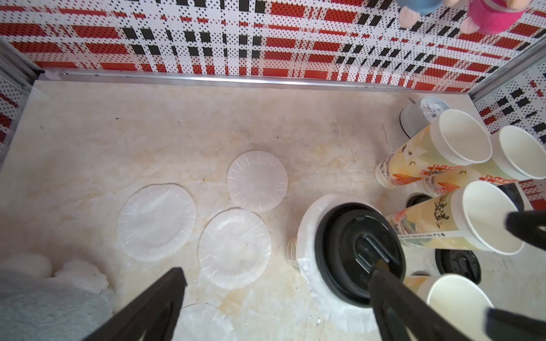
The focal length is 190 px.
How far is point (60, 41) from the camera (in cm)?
36.9
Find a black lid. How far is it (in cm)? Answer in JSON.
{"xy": [355, 239], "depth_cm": 17.8}
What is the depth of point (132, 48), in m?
0.40
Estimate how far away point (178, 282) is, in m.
0.09
